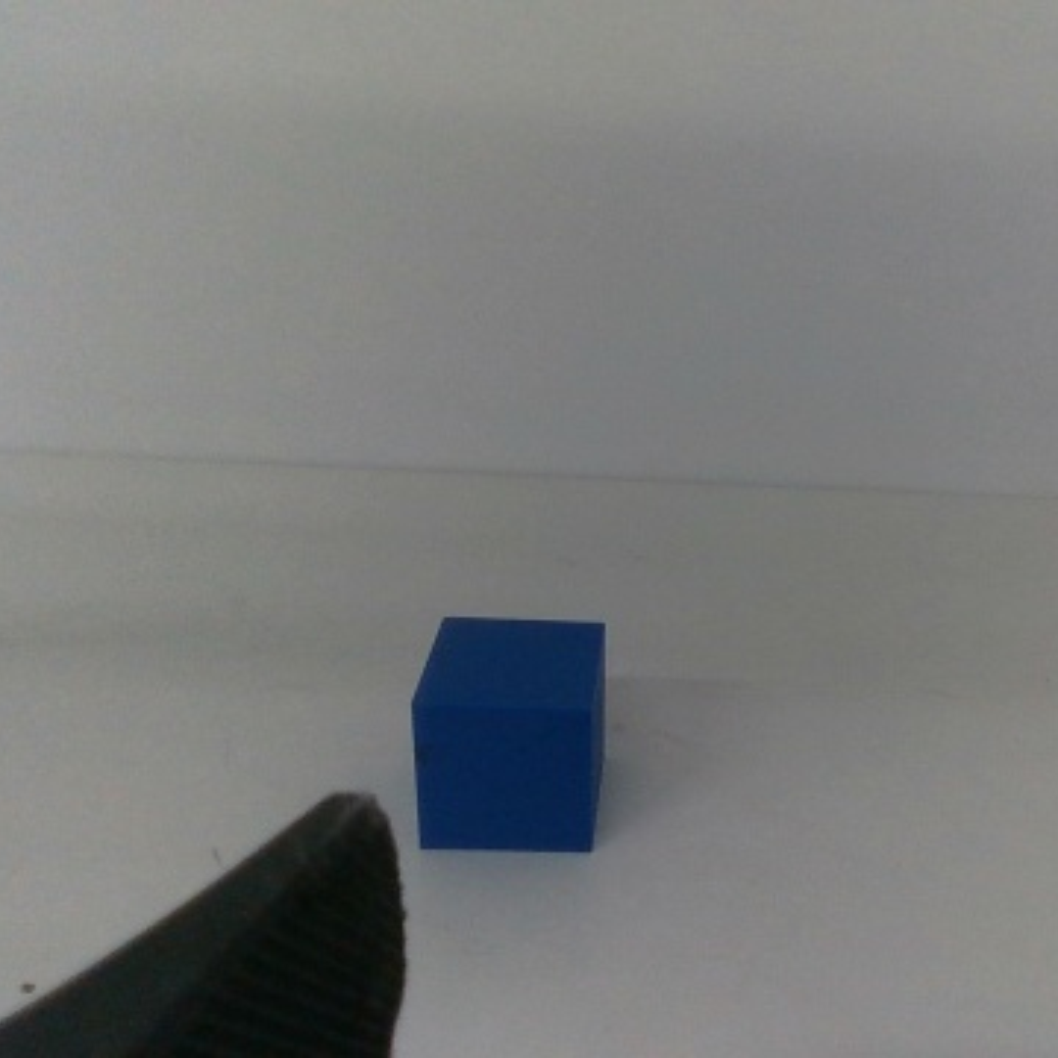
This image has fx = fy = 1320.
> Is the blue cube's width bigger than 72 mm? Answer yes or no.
no
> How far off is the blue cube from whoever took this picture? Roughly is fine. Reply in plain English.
It's 376 mm away.
